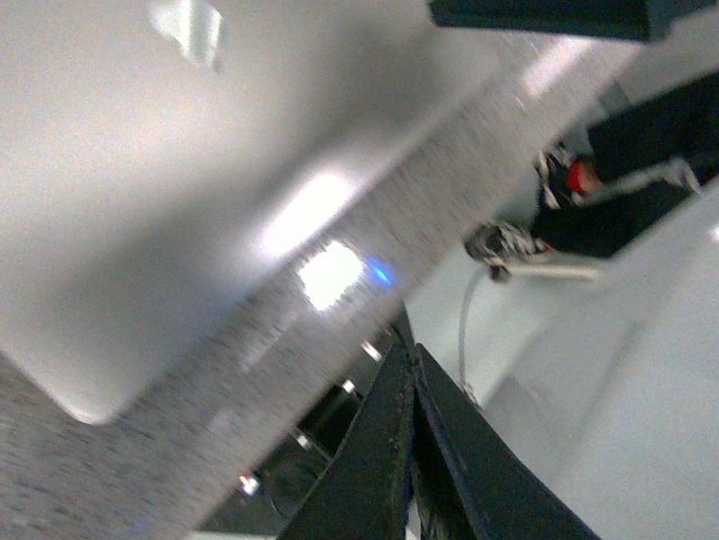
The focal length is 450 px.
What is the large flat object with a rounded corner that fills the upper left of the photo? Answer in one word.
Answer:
Laptop
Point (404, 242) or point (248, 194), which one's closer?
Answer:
Point (248, 194).
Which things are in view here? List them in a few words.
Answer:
Silver laptop, speckled countertop, dark gripper parts, cables, small red object, pale floor
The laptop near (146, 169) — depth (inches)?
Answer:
8.1 inches.
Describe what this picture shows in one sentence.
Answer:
A blurry, tilted view shows a closed silver laptop on a speckled grey countertop, with dark gripper parts at the top and bottom edges and cables and dark items on the pale floor below.
